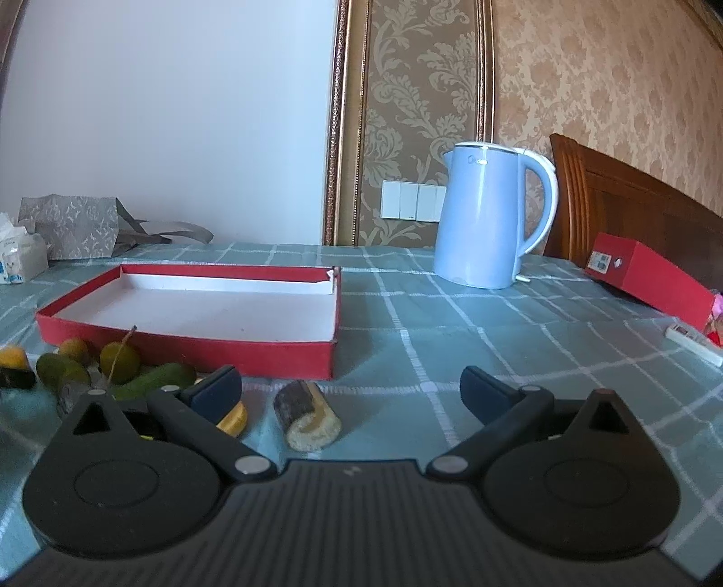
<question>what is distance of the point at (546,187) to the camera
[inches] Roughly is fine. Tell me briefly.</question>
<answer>The point at (546,187) sits 18 inches from the camera.</answer>
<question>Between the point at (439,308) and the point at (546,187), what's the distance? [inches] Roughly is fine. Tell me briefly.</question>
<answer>The point at (439,308) and the point at (546,187) are 11 inches apart.</answer>
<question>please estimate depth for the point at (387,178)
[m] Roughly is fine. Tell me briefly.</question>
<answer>The point at (387,178) appears at a camera distance of 0.75 meters.</answer>
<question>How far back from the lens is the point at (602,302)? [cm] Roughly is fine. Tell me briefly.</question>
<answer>The point at (602,302) sits 48 centimeters from the camera.</answer>
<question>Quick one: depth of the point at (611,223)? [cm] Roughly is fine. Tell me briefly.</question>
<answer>From the lens, the point at (611,223) is about 80 centimeters away.</answer>
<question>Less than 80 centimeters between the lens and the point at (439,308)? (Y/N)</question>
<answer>Y</answer>
